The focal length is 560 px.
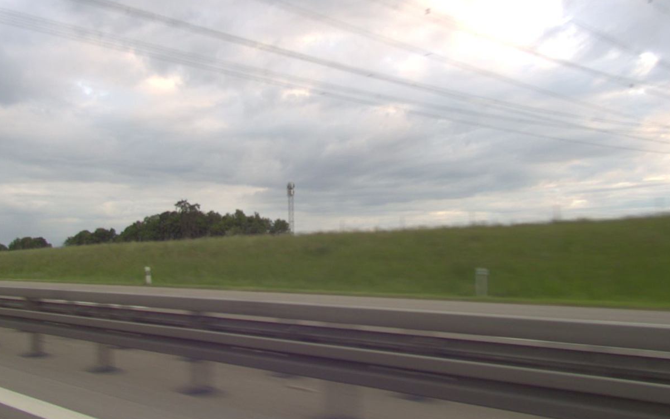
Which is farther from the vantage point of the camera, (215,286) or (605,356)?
(215,286)

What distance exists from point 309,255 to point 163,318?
78.4 ft

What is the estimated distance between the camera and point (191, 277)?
3349 centimetres

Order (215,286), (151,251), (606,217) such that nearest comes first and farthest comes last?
(215,286), (606,217), (151,251)

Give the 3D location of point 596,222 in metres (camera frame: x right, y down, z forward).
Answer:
(14.21, 0.73, 32.00)

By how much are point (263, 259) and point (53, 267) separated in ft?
75.9

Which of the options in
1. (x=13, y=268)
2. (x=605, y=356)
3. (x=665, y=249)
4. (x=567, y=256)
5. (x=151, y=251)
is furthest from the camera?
(x=13, y=268)

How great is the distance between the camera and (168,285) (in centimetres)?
3274

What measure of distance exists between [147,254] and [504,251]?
97.5 feet

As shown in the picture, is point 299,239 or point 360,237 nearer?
point 360,237

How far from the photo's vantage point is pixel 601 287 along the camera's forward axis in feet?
69.7

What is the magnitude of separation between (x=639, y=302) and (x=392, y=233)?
61.6ft

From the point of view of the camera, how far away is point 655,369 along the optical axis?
554cm

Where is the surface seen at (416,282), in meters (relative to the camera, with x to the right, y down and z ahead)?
(3.56, 3.18, 24.90)

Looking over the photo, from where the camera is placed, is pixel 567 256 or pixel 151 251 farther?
pixel 151 251

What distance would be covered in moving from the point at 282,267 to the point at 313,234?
9.50m

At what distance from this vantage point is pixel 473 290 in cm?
2113

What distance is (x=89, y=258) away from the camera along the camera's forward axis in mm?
47322

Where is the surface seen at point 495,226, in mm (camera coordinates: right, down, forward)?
(9484, 1045, 34203)

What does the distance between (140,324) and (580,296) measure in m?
16.5

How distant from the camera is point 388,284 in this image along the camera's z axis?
2606 cm

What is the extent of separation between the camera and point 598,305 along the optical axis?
57.9ft

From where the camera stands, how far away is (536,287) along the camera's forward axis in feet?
72.6
